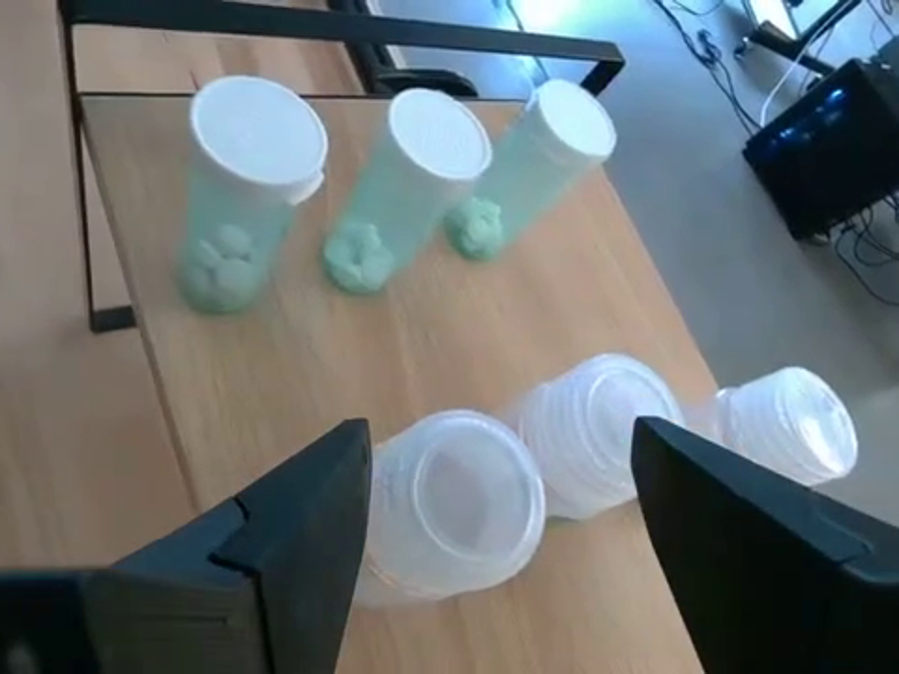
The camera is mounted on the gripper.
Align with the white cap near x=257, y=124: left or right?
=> left
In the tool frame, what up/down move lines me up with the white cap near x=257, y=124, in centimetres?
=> 5.3cm up
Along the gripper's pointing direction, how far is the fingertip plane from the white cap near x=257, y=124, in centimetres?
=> about 2.6cm
